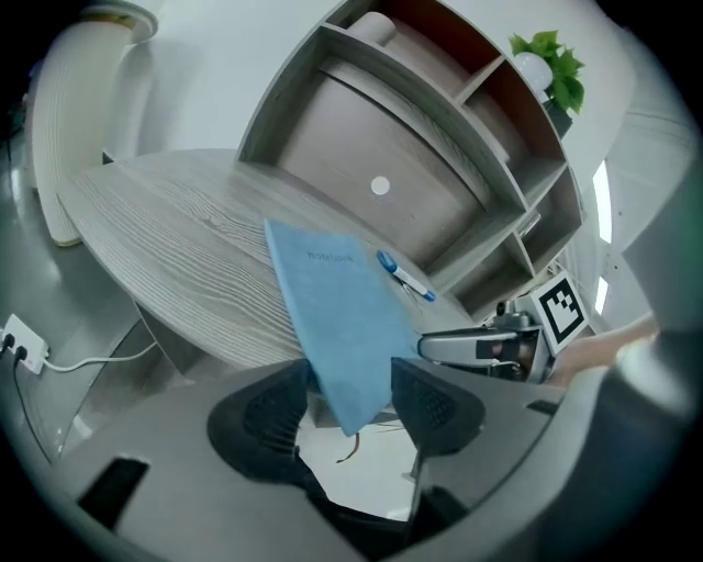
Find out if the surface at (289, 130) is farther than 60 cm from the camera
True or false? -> False
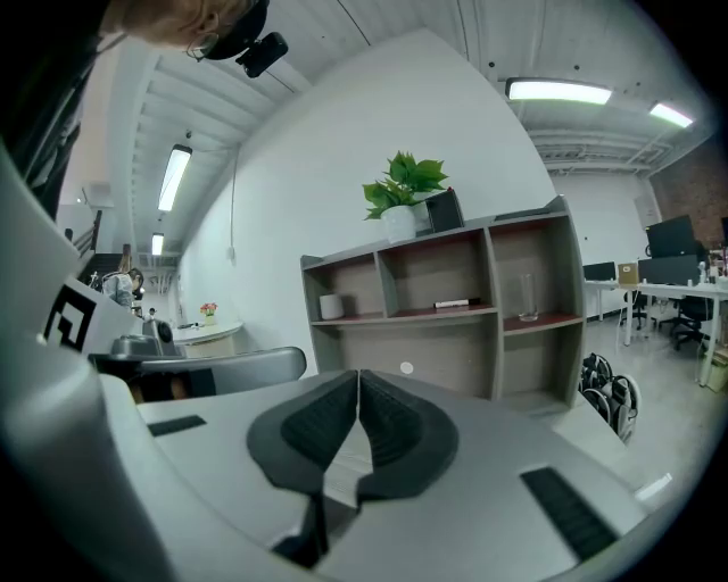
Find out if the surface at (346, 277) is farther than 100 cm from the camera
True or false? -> False
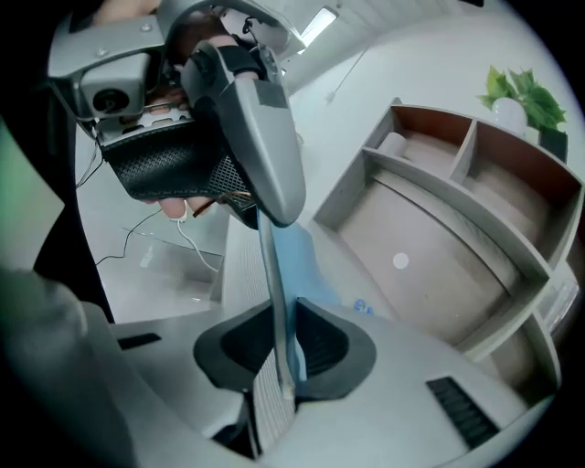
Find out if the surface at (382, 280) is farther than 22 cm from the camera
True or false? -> True
